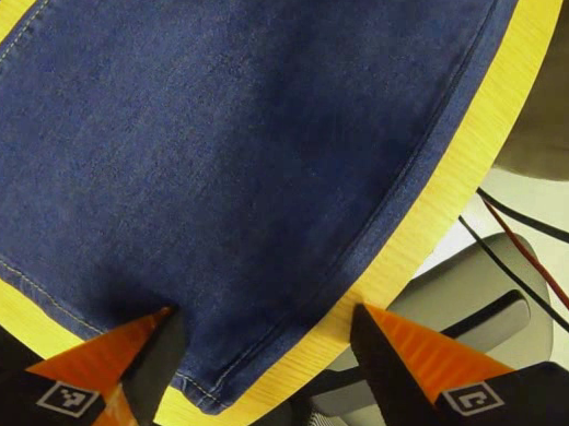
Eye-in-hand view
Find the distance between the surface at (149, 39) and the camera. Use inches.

~4.8 in

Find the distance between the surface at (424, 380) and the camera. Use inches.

~3.6 in

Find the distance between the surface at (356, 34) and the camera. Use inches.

~4.9 in

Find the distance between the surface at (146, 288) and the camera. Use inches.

~5.5 in

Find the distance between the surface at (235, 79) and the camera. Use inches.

~5.0 in

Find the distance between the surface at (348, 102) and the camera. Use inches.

~5.1 in

